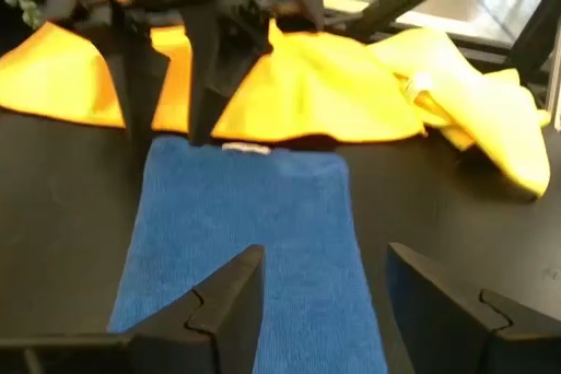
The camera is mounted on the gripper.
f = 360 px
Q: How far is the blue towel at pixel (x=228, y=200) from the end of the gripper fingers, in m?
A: roughly 0.145 m
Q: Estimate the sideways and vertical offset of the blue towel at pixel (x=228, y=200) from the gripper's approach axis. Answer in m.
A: left: 0.056 m, then down: 0.028 m
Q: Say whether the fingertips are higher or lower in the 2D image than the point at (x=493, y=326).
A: higher
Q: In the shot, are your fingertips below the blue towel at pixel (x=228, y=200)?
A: yes
